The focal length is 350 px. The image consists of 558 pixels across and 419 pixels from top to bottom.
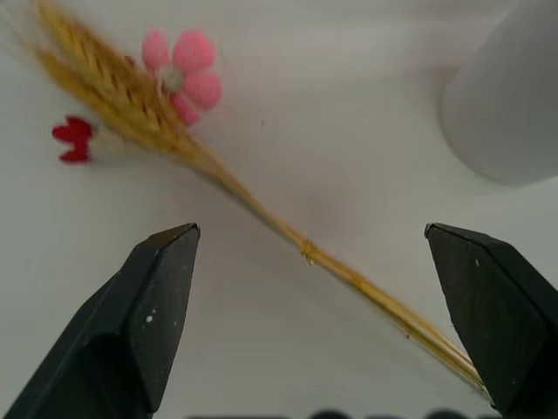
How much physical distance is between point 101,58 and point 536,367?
189mm

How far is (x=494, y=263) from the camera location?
7.0cm

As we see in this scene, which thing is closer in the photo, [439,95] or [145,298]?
[145,298]

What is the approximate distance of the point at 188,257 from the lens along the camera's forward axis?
0.09m

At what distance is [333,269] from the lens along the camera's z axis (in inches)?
6.17

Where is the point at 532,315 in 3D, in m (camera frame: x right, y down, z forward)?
(0.045, 0.019, 0.060)

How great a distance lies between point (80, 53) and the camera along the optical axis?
157 millimetres

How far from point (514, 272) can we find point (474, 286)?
0.039ft

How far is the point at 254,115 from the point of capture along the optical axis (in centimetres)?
18.7

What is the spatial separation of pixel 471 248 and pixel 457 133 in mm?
121

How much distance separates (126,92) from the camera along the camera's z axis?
6.22 inches

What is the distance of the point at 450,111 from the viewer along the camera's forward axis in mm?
183

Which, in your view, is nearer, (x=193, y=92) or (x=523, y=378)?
(x=523, y=378)

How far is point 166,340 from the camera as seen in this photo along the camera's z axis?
0.242 ft

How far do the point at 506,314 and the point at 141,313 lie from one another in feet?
0.23

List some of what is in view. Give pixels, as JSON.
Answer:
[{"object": "stalks", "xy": [307, 253]}]

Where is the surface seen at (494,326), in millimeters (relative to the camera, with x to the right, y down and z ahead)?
(45, 24, 71)
